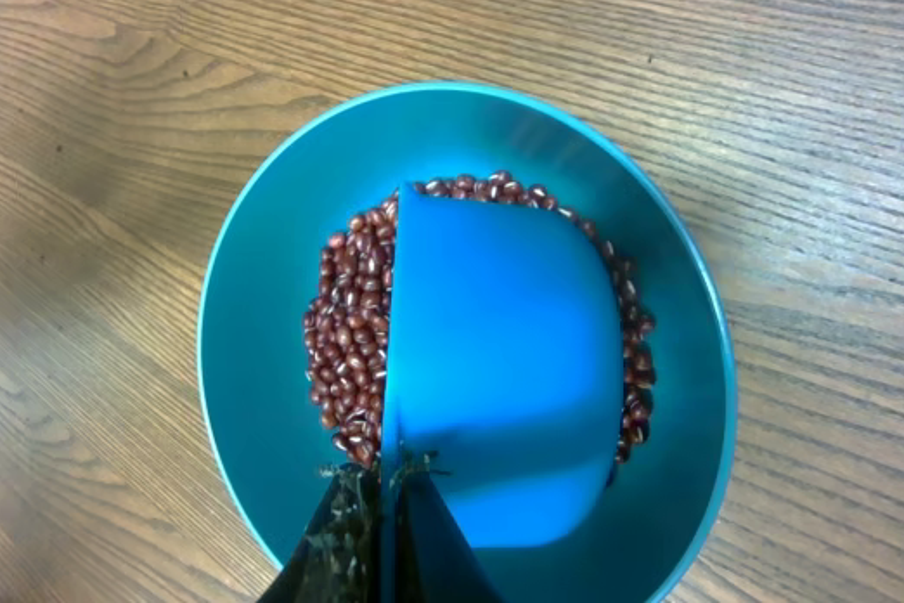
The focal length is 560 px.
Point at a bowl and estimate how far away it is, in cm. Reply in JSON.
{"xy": [423, 129], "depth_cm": 17.8}
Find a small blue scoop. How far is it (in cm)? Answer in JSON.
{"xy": [503, 363], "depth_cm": 10.2}
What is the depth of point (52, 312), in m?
0.41
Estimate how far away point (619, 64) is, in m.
0.23
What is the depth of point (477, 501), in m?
0.10
